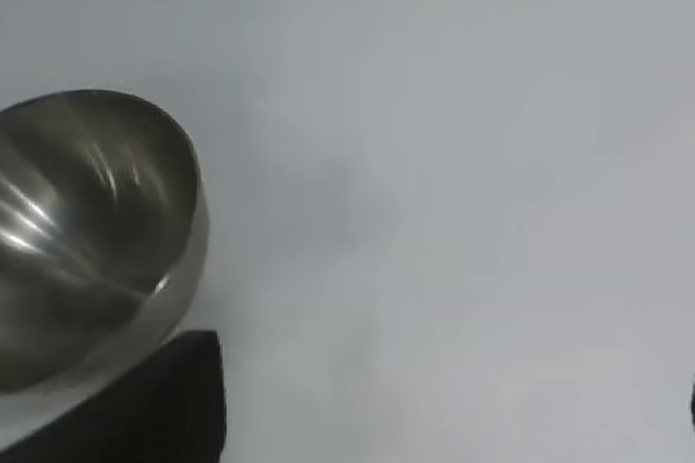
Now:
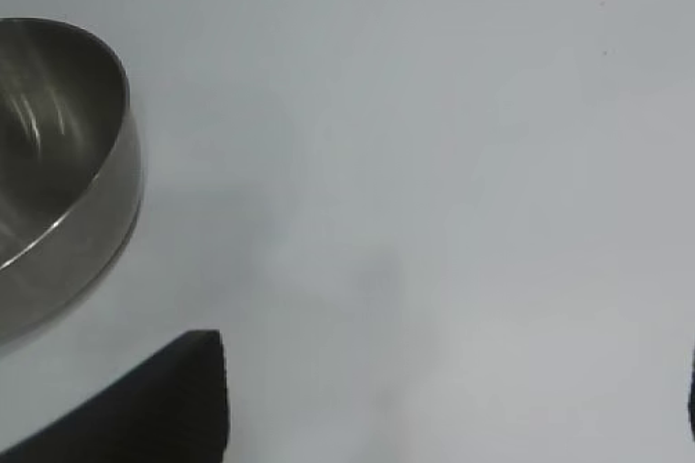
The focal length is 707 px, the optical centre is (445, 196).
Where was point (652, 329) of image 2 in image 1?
[633, 364]
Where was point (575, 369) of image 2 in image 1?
[567, 401]
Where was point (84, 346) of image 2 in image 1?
hidden
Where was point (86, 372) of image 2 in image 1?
hidden
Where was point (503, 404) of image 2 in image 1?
[507, 432]
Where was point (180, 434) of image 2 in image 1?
on the gripper
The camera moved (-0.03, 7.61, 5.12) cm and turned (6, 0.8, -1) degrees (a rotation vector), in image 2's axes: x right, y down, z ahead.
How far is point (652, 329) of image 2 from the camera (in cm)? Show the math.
In image 1: (633, 364)
Lens distortion: small
Corrected for the turn = (633, 364) rotated by (-6, -0.8, 1) degrees = (624, 447)
Shift in y = 447 - 329 = 118 px
Pixels from centre = 447 - 196 = 251 px
Depth = (focal length * move down - pixels from centre * move ahead) / shift = (707 * 7.61 - 251 * 5.12) / 118 = (5380.27 - 1285.12) / 118 = 4095.15 / 118 = 34.7 cm
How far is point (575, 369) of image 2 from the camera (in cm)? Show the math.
In image 1: (567, 401)
Lens distortion: small
Corrected for the turn = (567, 401) rotated by (-6, -0.8, 1) degrees = (557, 486)
Shift in y = 486 - 369 = 117 px
Pixels from centre = 486 - 196 = 290 px
Depth = (focal length * move down - pixels from centre * move ahead) / shift = (707 * 7.61 - 290 * 5.12) / 117 = (5380.27 - 1484.8) / 117 = 3895.47 / 117 = 33.3 cm
